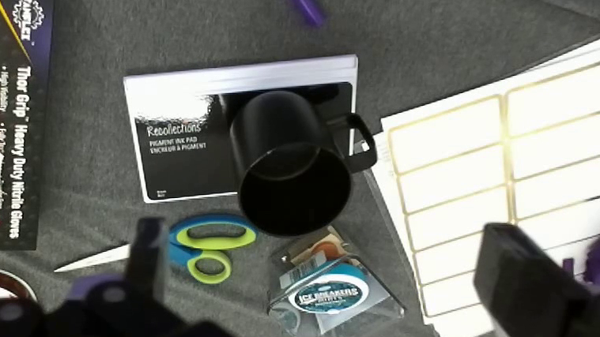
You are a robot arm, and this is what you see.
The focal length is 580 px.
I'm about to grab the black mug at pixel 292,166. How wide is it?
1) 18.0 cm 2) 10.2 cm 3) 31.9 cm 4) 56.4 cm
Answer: 2
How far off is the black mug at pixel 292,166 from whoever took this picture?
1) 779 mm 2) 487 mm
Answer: 2
